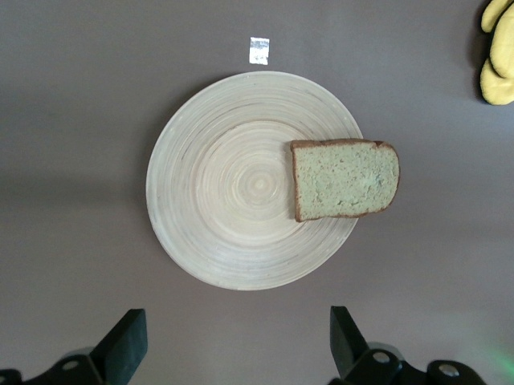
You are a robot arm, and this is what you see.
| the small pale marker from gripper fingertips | 33 centimeters. |
